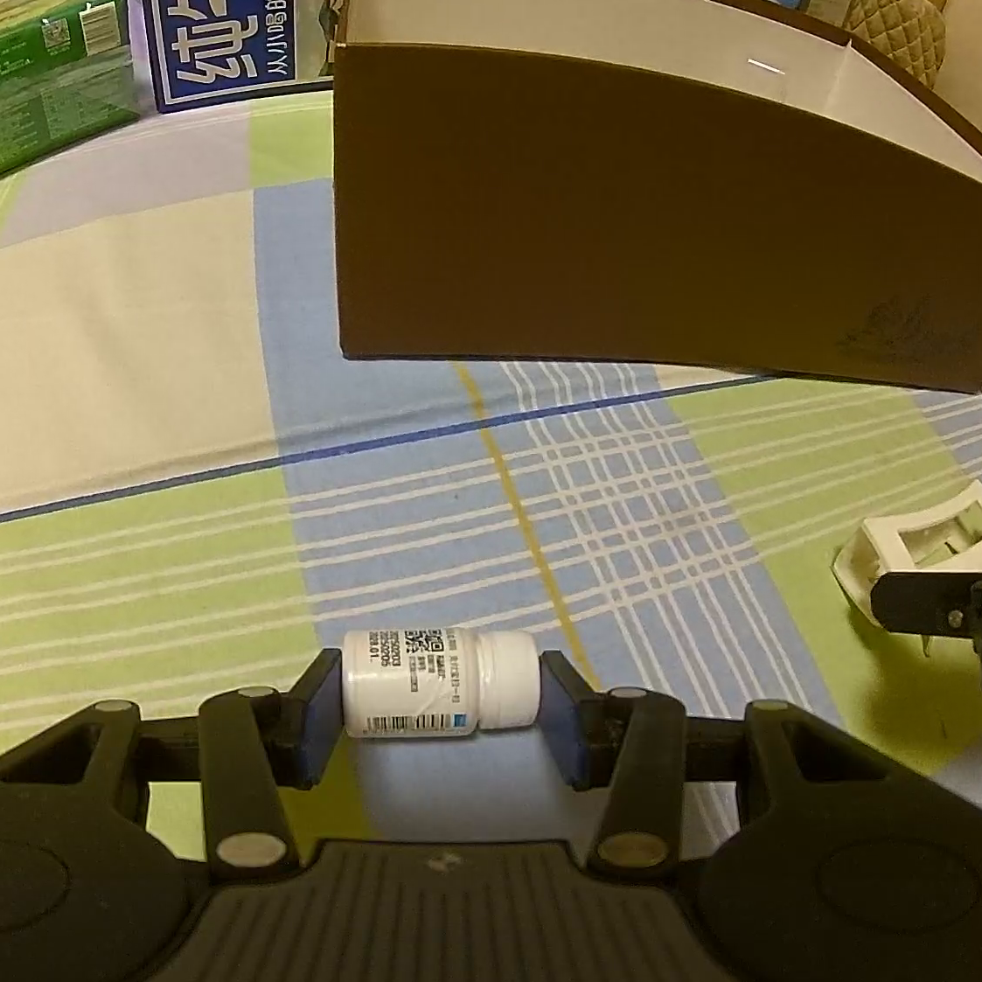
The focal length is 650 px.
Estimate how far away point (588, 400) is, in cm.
21.7
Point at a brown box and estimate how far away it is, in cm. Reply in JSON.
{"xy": [583, 156], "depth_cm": 15.5}
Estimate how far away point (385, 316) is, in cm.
20.2
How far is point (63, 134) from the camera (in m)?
0.283
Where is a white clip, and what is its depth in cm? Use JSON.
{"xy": [957, 535], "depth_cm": 18.2}
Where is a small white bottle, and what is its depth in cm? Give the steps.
Pixel: (408, 681)
Opposite edges: (440, 629), (442, 735)
Apparent size = sqrt((442 - 440)^2 + (735 - 629)^2) = 106 px
True size ≈ 2.4 cm
Depth = focal length * true size / apparent size = 650 * 2.4 / 106 = 14.7 cm
